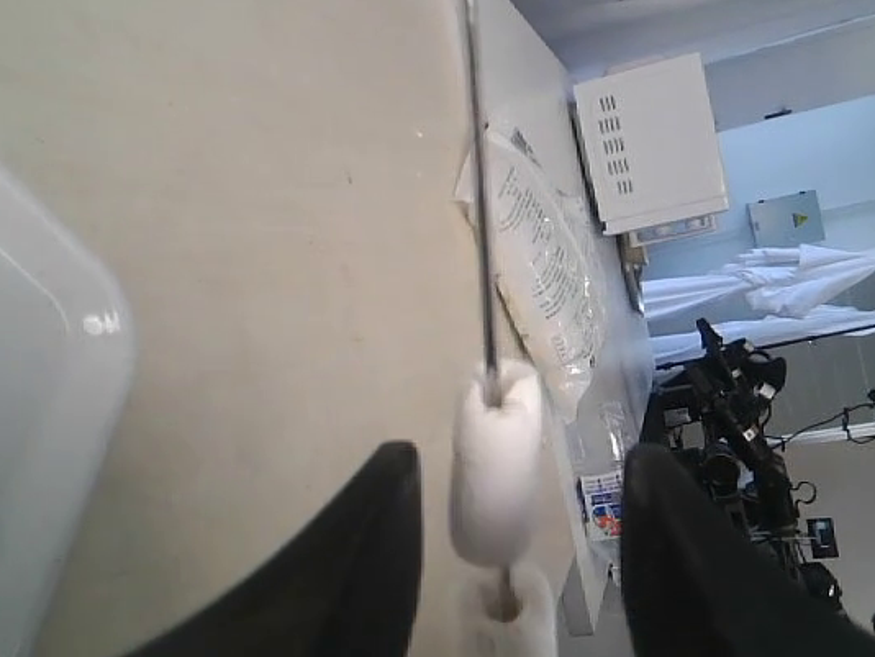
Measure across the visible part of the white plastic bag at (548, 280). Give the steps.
Real span ≈ 25.3 cm
Edges: (485, 141), (591, 375)
Apparent span = √((591 − 485)² + (375 − 141)²) = 257 px
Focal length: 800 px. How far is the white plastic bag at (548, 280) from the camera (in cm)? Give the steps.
Depth = focal length × real span / apparent span = 800 × 25.3 / 257 = 78.8 cm
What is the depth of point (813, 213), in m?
5.246
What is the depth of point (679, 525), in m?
0.092
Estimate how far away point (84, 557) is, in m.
0.238
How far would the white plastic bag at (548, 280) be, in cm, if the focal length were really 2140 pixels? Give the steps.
Depth = focal length × real span / apparent span = 2140 × 25.3 / 257 = 210.7 cm
